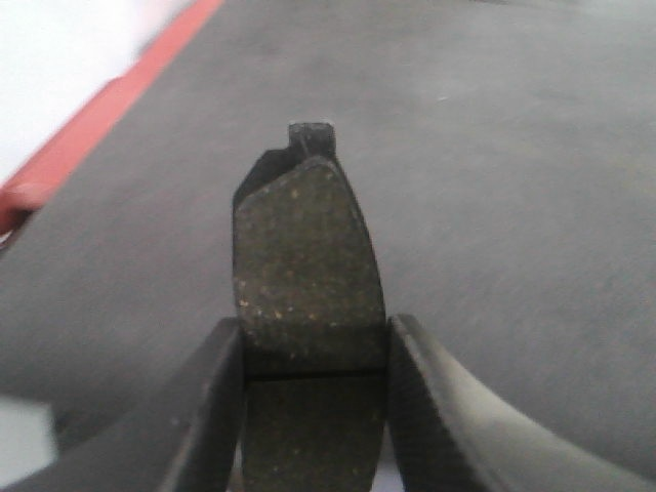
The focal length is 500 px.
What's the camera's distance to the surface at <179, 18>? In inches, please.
Around 33.7 in.
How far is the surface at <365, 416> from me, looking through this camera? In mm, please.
Around 118 mm.
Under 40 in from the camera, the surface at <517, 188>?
Yes.
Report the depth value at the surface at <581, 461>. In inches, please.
Around 2.6 in.
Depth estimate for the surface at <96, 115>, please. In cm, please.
Around 62.5 cm.
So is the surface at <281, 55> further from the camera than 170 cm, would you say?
No.
